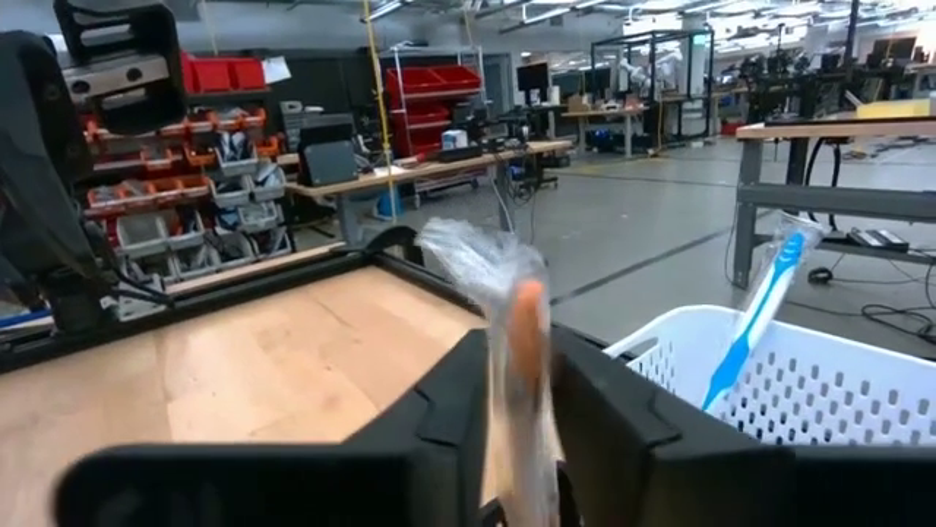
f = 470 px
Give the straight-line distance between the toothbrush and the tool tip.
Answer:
The separation between the fingertips and the toothbrush measures 9.0 inches.
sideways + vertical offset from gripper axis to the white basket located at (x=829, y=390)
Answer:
Lining the jaws up with the white basket located at (x=829, y=390) requires a translation of 7.1 inches right and 3.7 inches down.
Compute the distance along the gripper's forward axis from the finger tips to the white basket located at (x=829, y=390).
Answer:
The along-axis distance from the fingertips to the white basket located at (x=829, y=390) works out to 4.5 inches.
